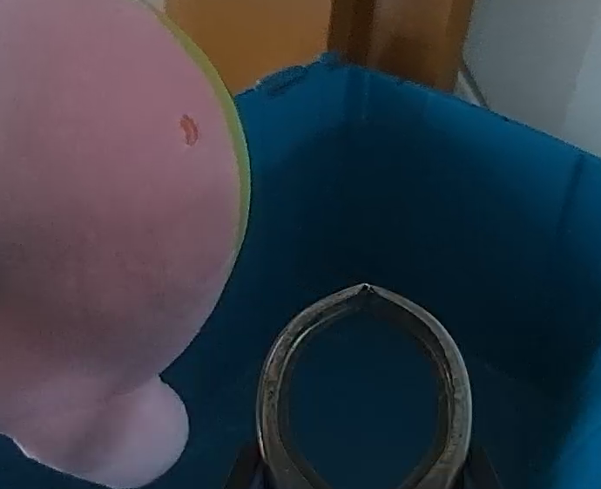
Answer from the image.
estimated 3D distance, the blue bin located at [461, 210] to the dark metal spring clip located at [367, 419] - 9.6 in
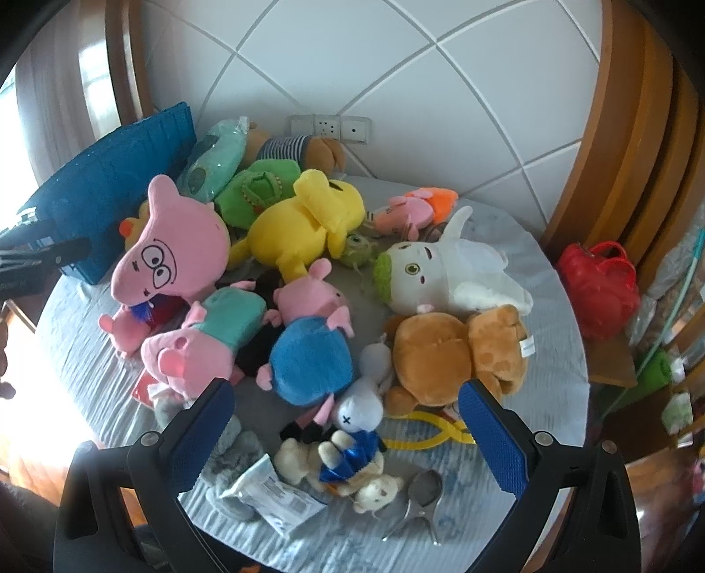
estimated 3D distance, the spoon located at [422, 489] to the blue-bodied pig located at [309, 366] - 8.1 in
